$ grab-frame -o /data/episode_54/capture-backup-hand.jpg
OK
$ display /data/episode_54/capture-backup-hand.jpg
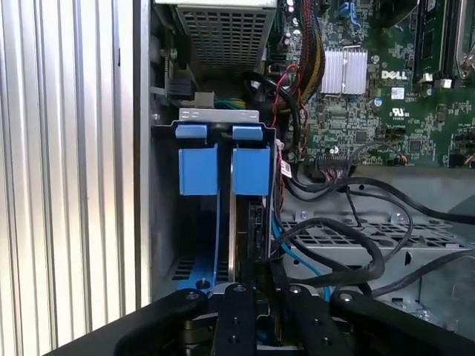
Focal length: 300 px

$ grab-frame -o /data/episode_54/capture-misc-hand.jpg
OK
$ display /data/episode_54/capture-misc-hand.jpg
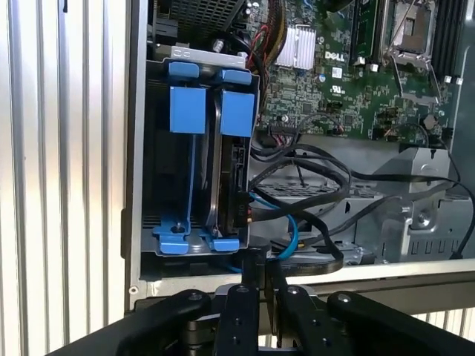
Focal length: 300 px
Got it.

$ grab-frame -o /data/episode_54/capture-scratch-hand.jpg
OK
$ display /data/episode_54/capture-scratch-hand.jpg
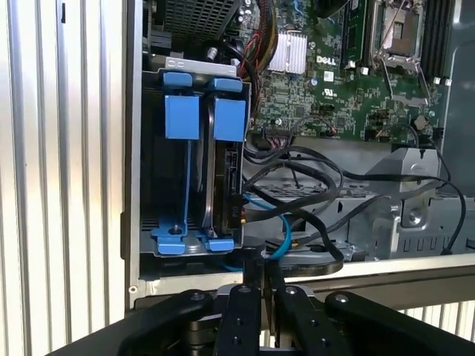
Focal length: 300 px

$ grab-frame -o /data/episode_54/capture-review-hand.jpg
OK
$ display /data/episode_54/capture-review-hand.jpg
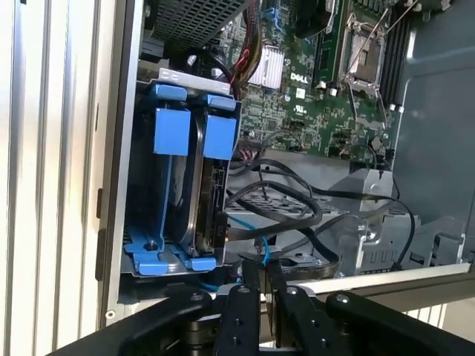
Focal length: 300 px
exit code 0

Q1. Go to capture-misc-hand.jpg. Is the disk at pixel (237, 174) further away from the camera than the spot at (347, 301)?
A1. Yes

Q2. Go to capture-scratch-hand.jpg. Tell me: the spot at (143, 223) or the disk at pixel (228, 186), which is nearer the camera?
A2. The disk at pixel (228, 186)

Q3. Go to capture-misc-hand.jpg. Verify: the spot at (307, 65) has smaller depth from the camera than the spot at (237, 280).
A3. No

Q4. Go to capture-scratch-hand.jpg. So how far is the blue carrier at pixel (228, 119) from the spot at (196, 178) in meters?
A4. 0.05 m

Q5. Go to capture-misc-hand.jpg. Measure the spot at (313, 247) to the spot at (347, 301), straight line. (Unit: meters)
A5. 0.15 m

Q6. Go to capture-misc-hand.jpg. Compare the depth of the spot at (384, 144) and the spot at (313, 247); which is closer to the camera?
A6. The spot at (313, 247)

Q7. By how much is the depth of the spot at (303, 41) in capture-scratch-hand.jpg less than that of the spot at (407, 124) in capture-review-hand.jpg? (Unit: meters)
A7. 0.11 m

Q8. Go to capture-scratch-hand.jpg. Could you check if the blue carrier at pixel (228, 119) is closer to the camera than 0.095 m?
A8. No

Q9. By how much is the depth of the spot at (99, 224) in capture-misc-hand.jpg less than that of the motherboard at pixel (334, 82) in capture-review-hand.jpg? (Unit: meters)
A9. 0.06 m

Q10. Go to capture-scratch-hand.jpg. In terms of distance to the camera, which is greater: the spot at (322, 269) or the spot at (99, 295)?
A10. The spot at (99, 295)

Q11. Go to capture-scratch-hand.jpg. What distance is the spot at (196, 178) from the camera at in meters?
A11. 0.22 m

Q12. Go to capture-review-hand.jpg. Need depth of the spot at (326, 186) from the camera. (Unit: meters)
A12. 0.42 m

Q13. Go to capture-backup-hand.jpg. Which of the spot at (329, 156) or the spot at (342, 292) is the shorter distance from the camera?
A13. The spot at (342, 292)

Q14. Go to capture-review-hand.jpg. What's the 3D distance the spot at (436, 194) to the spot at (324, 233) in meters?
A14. 0.22 m

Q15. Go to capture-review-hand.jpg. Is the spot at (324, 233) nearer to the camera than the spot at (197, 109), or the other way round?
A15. The spot at (197, 109)

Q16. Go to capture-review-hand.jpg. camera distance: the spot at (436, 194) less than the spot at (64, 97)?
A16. No

